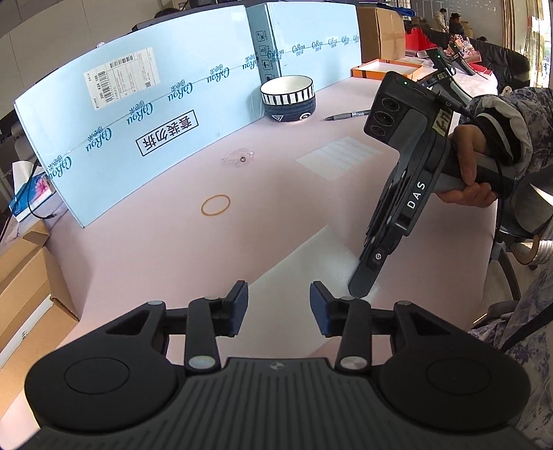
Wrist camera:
1. Which of the bag seen at x=310, y=255 or the pen seen at x=347, y=114 is the shorter distance from the camera?
bag
2. If I'm looking through this camera, how far away is the white label sheet seen at x=340, y=156, in inches? Just the number.
15.5
3. Who's farther from the camera here, the striped bowl seen at x=288, y=99 or the light-blue carton seen at x=138, y=131?
striped bowl
4. Checking: how far is the spot at x=117, y=40 from my camera right now, in inches? Just the number.
11.2
5. Guess how far the spot at x=492, y=183 is from the lens. Give it in inches. Just the number.
7.6
